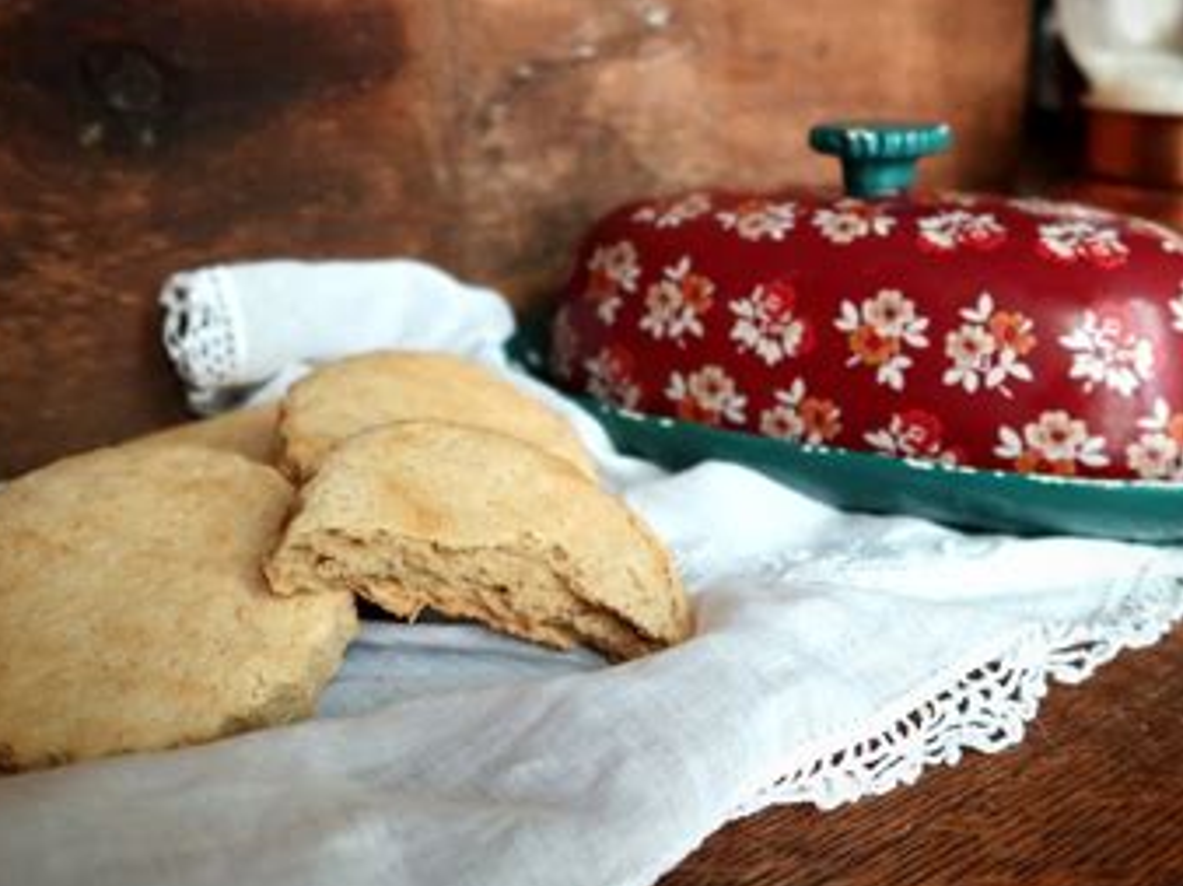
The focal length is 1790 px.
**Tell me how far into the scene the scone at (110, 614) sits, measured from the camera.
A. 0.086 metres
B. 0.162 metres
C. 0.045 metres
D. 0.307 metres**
D. 0.307 metres

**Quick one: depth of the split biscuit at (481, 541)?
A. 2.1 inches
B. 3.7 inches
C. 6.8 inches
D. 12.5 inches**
D. 12.5 inches

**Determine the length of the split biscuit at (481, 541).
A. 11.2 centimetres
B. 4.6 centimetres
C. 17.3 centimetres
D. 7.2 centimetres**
D. 7.2 centimetres

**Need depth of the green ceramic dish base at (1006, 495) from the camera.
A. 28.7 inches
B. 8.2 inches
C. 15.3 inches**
C. 15.3 inches

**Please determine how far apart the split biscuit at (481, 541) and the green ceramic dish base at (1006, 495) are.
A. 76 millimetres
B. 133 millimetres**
B. 133 millimetres

